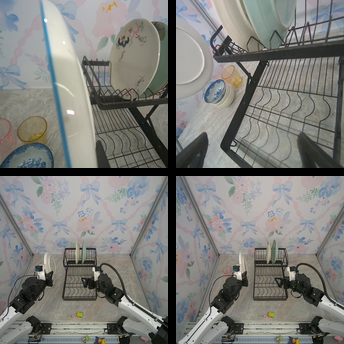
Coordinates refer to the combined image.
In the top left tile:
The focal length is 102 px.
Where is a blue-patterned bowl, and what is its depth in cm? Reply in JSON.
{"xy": [27, 162], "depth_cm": 27.1}
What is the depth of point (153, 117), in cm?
54.7
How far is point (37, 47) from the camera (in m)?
0.489
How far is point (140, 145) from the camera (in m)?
0.419
